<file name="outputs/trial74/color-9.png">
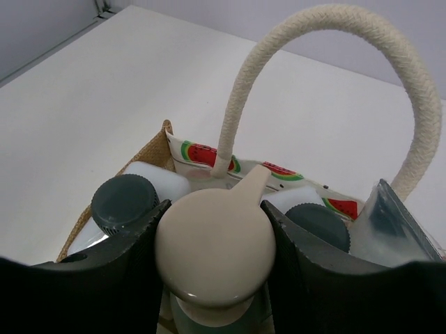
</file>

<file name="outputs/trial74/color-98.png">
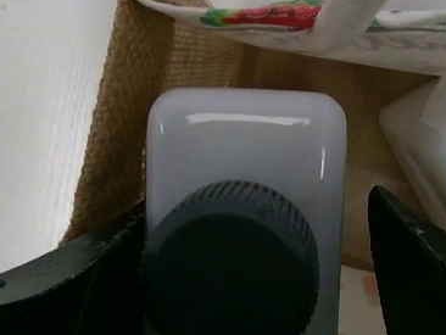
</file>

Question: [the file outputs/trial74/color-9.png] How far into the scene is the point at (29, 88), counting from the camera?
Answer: About 467mm from the camera.

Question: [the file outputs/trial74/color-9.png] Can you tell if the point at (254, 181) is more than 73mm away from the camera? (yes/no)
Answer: Yes.

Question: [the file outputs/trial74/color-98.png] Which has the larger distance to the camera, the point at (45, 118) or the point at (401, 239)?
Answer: The point at (45, 118) is further away.

